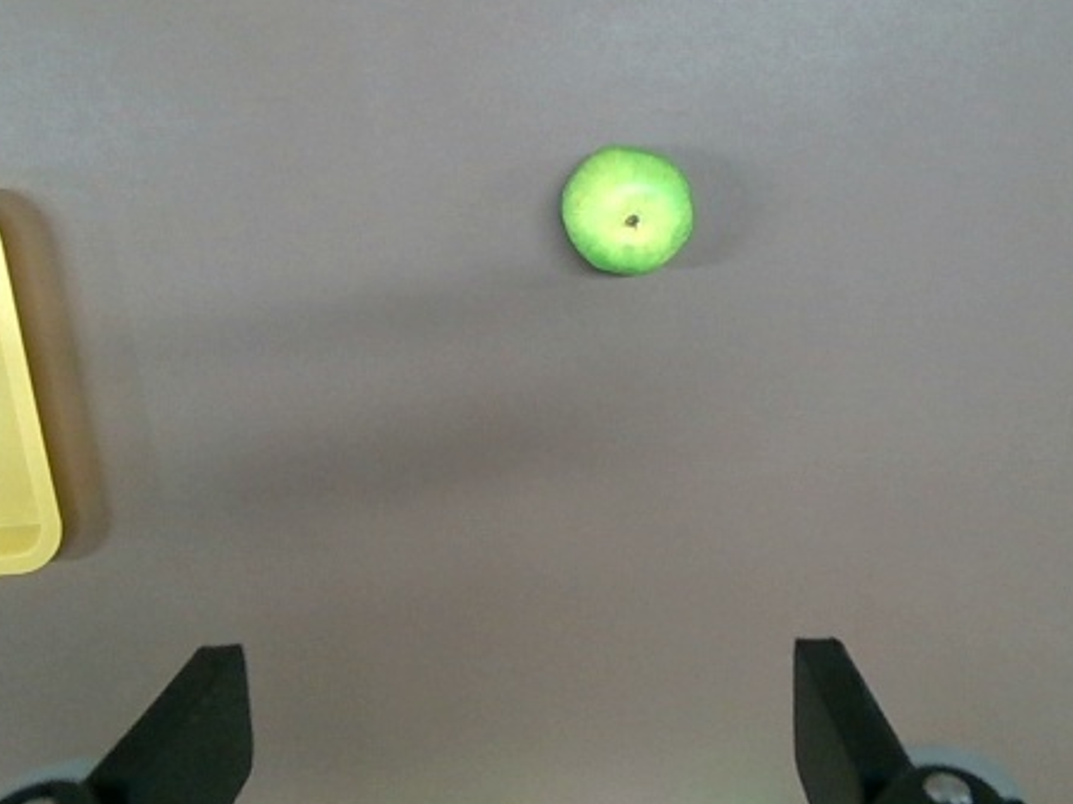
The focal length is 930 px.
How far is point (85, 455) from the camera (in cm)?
64.9
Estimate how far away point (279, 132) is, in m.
0.597
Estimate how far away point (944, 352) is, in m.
0.609
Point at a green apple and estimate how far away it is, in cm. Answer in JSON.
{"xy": [628, 209], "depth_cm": 53.1}
